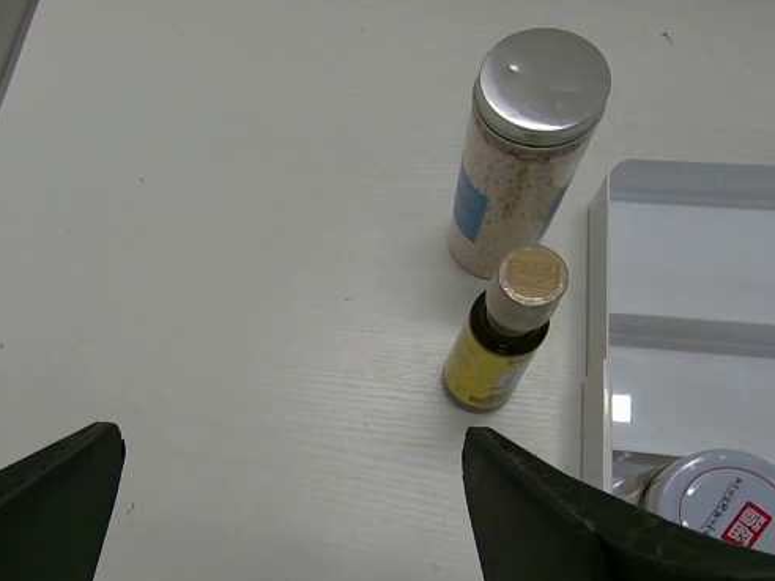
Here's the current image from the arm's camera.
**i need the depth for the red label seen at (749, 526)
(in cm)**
25.3 cm

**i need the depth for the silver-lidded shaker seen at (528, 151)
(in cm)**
27.9 cm

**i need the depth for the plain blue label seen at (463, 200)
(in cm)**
34.5 cm

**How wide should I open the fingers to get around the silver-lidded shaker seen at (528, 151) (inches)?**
2.2 in

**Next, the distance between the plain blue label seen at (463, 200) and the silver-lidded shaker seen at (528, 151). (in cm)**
6.7 cm

